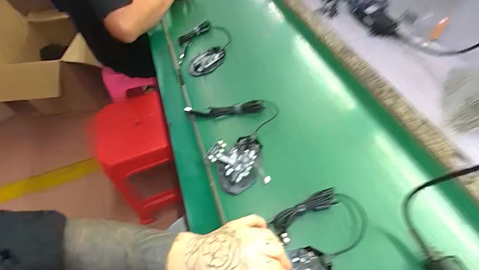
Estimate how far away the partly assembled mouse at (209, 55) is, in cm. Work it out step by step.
Edge pixels: (204, 20), (204, 75)
Real span ≈ 15.7 cm
Span in pixels = 75 - 20 = 55 px
Focal length ≈ 230 px
Depth = focal length * real span / span in pixels = 230 * 15.7 / 55 = 65.7 cm
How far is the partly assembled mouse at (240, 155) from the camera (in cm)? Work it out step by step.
Edge pixels: (184, 110), (279, 110)
Real span ≈ 19.1 cm
Span in pixels = 279 - 184 = 95 px
Depth = focal length * real span / span in pixels = 230 * 19.1 / 95 = 46.2 cm
